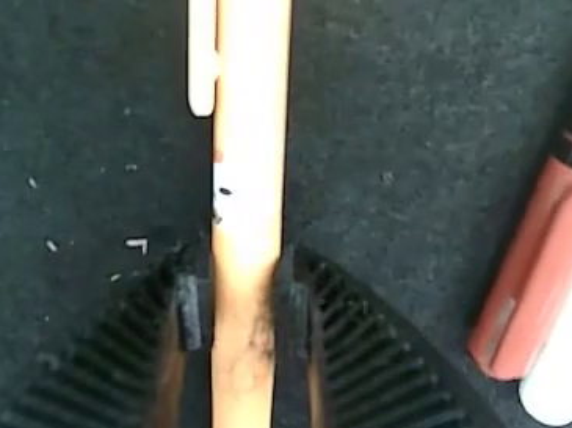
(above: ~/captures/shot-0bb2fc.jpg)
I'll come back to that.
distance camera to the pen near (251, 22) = 4.5 inches
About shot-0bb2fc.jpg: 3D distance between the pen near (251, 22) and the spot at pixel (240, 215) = 1.4 inches
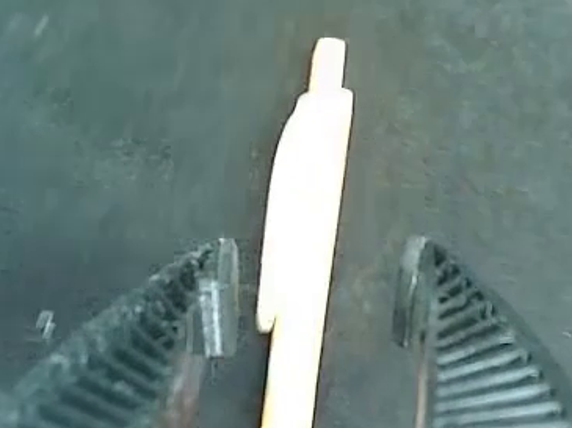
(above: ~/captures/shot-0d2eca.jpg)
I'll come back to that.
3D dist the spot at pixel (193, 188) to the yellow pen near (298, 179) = 1.0 inches
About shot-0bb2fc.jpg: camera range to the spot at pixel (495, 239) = 5.9 inches
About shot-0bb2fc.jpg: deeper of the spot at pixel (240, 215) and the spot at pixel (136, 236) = the spot at pixel (136, 236)
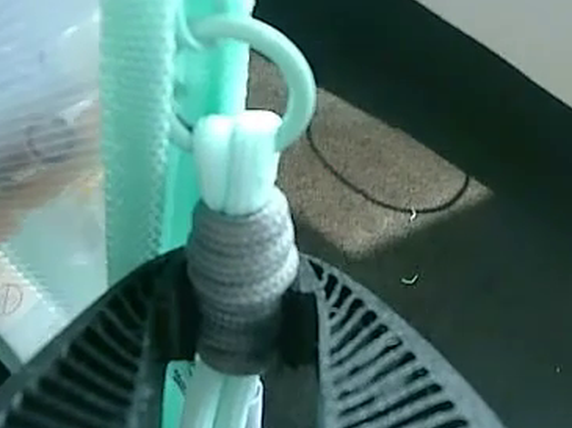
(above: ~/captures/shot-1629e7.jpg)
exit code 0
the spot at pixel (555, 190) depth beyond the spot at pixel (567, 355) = 2.6 inches
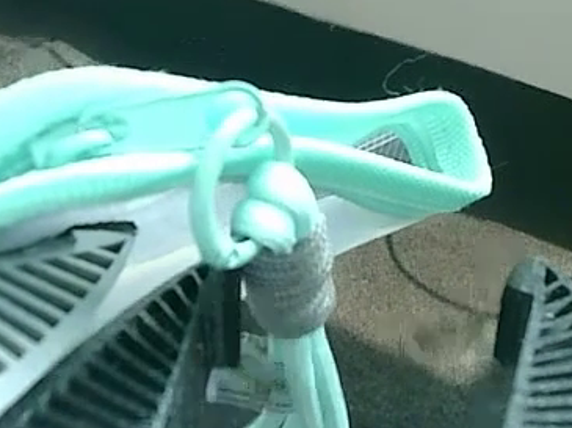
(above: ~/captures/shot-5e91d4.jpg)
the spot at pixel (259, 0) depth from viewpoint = 17.6 inches
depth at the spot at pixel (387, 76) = 17.7 inches
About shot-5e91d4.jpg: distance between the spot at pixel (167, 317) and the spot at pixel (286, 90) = 13.7 inches
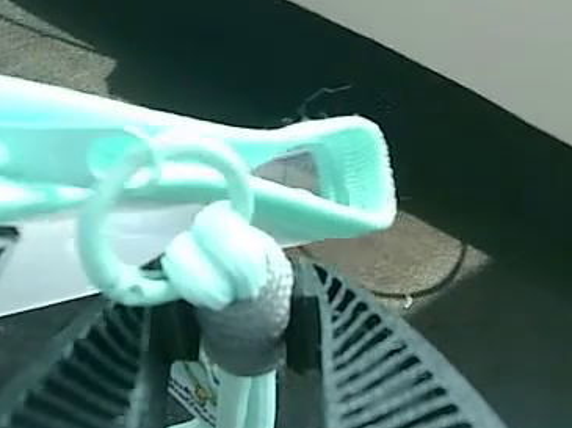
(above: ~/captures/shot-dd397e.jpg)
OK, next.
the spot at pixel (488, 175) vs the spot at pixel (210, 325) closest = the spot at pixel (210, 325)
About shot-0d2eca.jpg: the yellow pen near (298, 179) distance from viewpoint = 6.2 inches
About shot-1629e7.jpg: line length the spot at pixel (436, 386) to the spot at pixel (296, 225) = 9.3 inches
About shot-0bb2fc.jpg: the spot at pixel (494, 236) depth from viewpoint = 5.9 inches
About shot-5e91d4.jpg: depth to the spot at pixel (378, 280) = 14.0 inches
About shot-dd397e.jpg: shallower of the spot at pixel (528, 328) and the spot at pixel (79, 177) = the spot at pixel (79, 177)
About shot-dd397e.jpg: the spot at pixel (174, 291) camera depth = 4.4 inches
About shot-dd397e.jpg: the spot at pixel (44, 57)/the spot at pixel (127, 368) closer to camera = the spot at pixel (127, 368)
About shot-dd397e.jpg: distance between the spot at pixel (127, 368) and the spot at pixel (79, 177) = 1.2 inches
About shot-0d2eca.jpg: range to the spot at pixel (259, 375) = 7.2 inches
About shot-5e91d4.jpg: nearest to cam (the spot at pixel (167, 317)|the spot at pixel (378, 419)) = the spot at pixel (167, 317)
